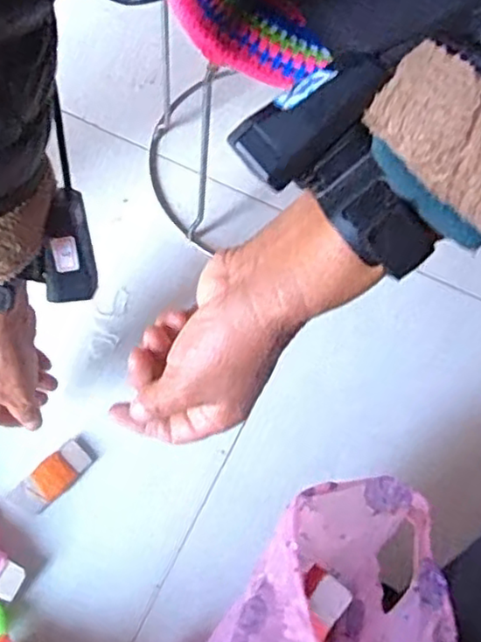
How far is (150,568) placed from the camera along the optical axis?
551 mm

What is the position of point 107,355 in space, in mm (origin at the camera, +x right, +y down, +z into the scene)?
(-129, 33, 619)

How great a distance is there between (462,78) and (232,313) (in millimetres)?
134

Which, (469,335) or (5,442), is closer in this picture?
(5,442)

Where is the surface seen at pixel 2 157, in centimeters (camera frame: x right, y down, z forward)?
(-11.7, -8.0, 30.4)

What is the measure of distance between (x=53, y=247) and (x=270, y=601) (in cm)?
24.6

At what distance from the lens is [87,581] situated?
541 mm

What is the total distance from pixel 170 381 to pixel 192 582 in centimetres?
28.7

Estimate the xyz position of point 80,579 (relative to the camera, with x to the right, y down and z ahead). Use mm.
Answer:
(-133, 212, 540)

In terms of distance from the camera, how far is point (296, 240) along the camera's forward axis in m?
0.295

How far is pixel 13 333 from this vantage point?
1.403 ft

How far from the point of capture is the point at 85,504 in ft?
1.857

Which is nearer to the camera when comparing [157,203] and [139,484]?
[139,484]

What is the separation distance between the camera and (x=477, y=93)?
240 millimetres

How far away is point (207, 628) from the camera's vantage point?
52.7cm

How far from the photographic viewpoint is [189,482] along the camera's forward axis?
22.99 inches

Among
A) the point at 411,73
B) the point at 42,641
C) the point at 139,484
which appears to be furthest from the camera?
the point at 139,484

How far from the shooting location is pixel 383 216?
26.4 cm

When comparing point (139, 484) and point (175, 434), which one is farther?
point (139, 484)

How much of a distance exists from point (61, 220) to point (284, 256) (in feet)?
0.536

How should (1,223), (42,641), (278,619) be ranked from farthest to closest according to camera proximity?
(42,641)
(278,619)
(1,223)

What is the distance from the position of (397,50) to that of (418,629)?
0.312 metres

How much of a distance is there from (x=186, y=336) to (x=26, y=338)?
0.184 m
